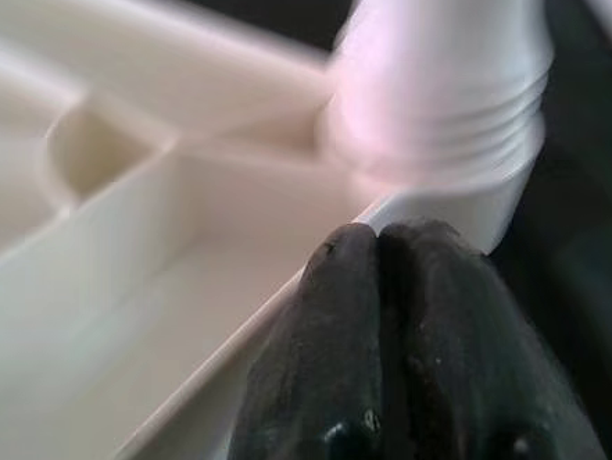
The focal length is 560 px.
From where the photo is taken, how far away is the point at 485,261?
0.078 metres

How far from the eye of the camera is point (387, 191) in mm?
124

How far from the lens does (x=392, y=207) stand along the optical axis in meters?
0.125

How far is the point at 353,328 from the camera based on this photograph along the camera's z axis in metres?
0.067

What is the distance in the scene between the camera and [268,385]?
0.062 meters

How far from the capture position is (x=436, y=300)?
72 mm

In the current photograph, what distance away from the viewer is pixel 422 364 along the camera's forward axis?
0.067 meters

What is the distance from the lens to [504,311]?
2.74 inches

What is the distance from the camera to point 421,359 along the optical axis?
0.221 feet
